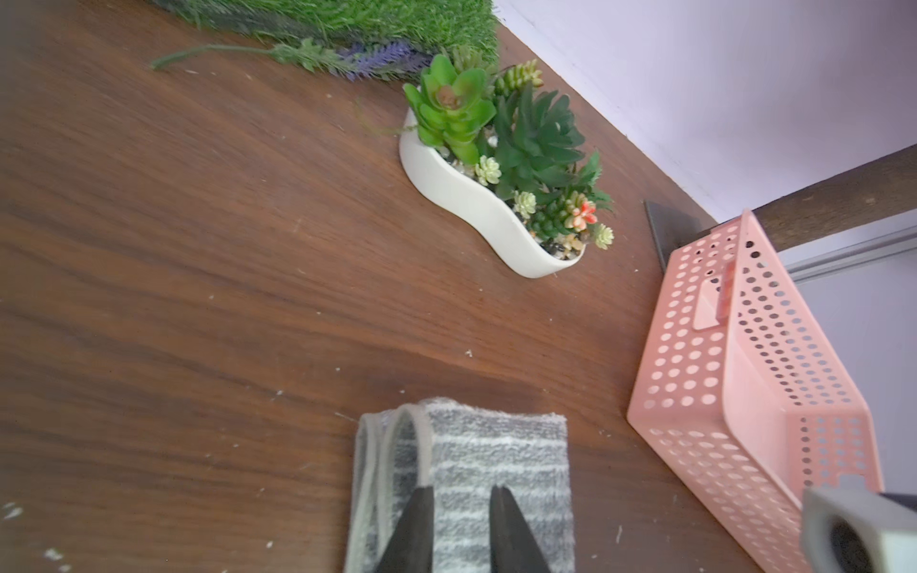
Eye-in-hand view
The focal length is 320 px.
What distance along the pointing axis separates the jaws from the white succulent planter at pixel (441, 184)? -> Roughly 6.7 inches.
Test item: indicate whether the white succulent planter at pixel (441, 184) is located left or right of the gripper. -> Left.
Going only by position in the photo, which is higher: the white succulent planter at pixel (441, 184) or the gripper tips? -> The white succulent planter at pixel (441, 184).
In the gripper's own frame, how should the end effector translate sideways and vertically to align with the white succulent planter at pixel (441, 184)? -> Left 0.5 inches, up 2.4 inches.
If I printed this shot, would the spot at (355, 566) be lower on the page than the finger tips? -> Yes.
